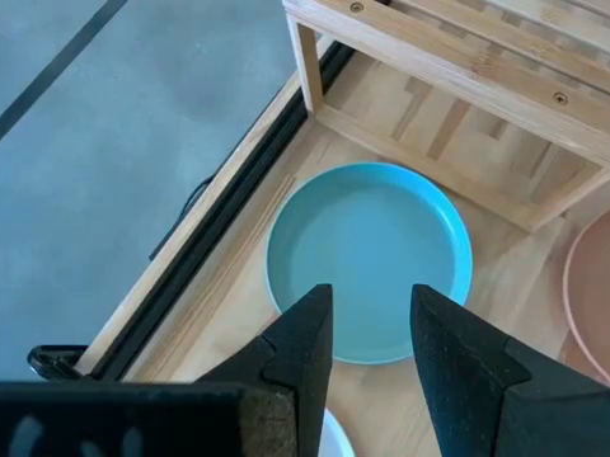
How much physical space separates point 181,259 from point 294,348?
0.347 meters

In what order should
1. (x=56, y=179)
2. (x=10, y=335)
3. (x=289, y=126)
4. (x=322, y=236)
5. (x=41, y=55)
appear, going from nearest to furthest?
(x=322, y=236)
(x=289, y=126)
(x=10, y=335)
(x=56, y=179)
(x=41, y=55)

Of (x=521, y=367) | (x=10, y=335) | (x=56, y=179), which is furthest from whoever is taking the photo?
(x=56, y=179)

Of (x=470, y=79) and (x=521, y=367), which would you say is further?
(x=470, y=79)

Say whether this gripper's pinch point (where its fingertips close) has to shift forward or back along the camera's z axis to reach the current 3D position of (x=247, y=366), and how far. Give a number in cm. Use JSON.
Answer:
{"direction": "back", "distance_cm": 4.4}

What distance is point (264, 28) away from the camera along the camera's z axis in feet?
5.182

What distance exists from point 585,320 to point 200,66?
5.038ft

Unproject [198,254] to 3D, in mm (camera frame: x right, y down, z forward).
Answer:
(-100, 25, 401)

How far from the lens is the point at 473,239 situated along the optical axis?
1.249 ft

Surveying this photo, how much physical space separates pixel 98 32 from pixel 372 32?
1768mm

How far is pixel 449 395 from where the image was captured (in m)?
0.077

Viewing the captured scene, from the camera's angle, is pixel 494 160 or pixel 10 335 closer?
pixel 494 160

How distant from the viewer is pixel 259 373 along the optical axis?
0.061 metres

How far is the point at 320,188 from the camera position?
40.4 cm

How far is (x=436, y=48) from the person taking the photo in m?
0.253

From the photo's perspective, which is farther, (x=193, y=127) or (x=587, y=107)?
(x=193, y=127)

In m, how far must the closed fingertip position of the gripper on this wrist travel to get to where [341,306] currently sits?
0.274

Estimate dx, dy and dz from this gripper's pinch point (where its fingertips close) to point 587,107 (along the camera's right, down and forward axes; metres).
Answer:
(0.147, -0.092, 0.119)

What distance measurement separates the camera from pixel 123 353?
1.251ft

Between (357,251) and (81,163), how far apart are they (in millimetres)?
1404

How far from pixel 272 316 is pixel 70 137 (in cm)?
146.1

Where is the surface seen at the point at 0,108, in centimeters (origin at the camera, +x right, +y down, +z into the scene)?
(-112.1, -44.4, 161.2)

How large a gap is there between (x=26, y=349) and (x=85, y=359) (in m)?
1.187

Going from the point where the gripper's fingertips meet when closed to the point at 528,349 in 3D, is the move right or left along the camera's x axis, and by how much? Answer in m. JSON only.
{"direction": "right", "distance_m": 0.019}

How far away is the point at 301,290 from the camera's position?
0.386 metres

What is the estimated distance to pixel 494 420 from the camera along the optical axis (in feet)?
0.197

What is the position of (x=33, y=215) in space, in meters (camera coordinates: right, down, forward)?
(-0.912, -0.045, 1.461)
